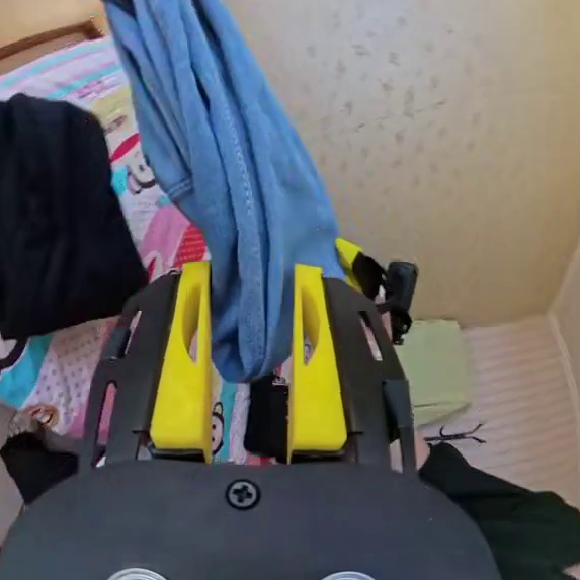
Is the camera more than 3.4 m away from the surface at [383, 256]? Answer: no
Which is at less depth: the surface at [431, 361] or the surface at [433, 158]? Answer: surface at [433, 158]
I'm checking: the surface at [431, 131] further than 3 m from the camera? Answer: no
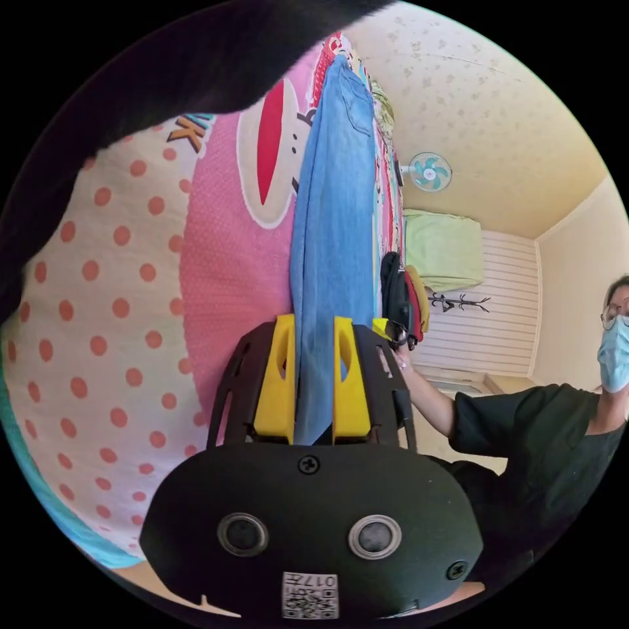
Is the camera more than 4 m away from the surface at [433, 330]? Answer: no
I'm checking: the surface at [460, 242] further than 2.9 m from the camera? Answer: no
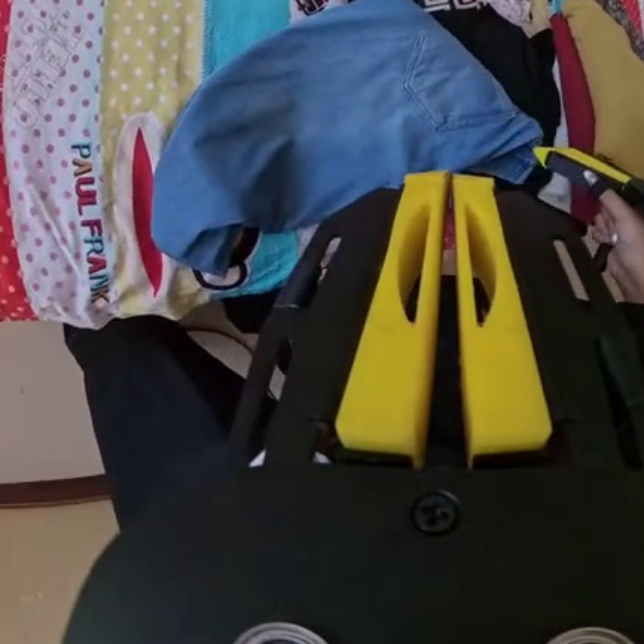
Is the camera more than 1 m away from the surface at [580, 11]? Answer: no
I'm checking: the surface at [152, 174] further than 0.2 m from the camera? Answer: yes
